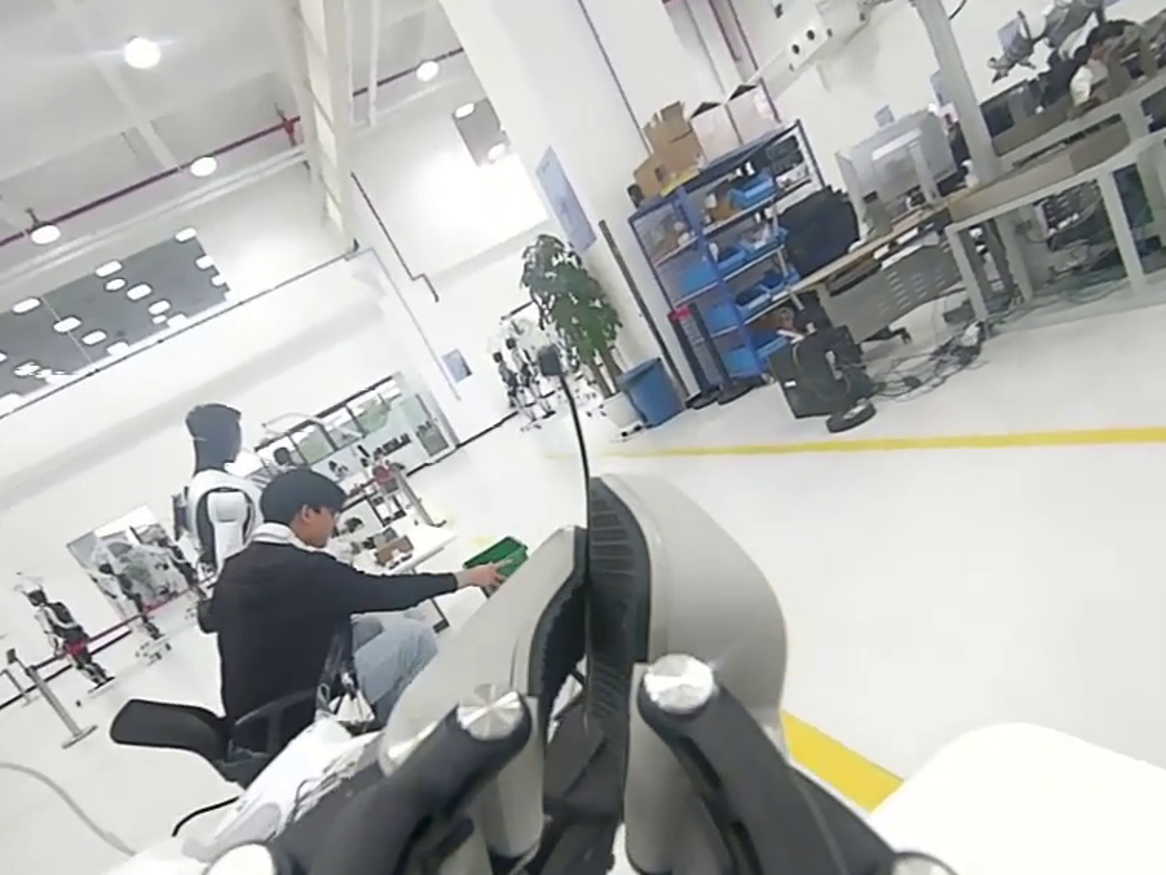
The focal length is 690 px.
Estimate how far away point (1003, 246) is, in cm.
372.9
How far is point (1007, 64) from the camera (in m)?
3.120
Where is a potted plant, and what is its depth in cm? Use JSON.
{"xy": [566, 301], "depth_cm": 560.1}
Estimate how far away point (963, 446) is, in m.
2.642
